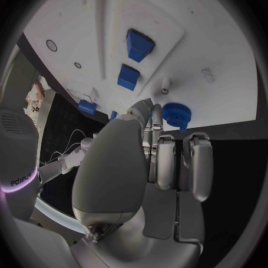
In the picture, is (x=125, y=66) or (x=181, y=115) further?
(x=181, y=115)

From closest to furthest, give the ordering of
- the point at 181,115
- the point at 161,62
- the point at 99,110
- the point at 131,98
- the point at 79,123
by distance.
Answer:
the point at 161,62 < the point at 181,115 < the point at 131,98 < the point at 99,110 < the point at 79,123

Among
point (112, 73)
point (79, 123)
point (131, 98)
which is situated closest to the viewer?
point (112, 73)

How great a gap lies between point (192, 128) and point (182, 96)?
0.115m

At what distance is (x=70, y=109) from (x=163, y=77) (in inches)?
60.39

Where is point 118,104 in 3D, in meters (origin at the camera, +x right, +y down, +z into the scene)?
(-0.039, -0.061, 0.195)

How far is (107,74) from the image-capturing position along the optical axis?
0.354 ft

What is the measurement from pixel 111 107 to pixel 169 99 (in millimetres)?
151

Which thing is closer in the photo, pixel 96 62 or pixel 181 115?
pixel 96 62

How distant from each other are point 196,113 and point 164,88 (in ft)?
0.286

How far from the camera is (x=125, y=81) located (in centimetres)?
7.8

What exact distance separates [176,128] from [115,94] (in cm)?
17.6

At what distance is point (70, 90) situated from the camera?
14.3cm

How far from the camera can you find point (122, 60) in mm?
71

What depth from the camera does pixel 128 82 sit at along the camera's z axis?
7.9 centimetres

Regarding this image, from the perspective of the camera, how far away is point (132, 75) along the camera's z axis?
0.260 ft

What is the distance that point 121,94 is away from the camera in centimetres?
15.3

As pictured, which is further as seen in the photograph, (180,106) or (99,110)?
(99,110)

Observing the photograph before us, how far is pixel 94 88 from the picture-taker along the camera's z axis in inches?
6.21

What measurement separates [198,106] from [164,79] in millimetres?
71

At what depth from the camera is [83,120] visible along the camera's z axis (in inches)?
49.24

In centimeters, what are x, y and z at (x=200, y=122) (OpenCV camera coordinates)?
(14.2, -1.9, 13.3)

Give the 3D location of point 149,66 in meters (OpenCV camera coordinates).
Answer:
(0.017, -0.057, 0.070)
